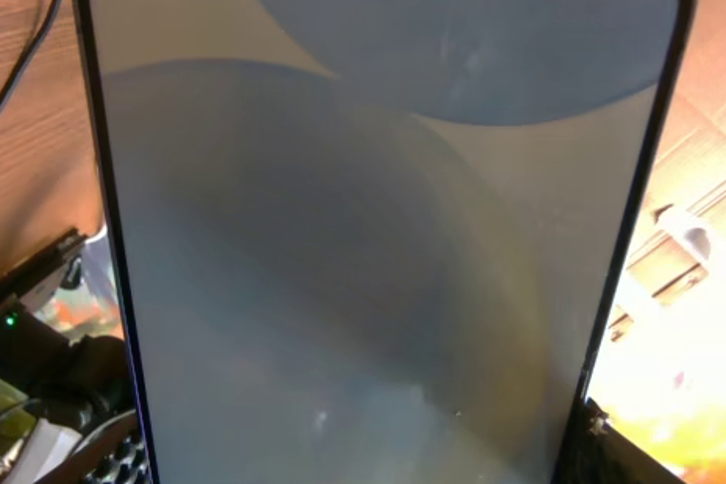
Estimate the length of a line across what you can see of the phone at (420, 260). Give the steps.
True span ~ 7.2 cm
Opposite edges: (114, 260), (623, 260)
Span in pixels = 623 - 114 = 509 px
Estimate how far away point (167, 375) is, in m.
0.08
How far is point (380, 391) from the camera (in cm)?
8.0
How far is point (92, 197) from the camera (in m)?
0.58
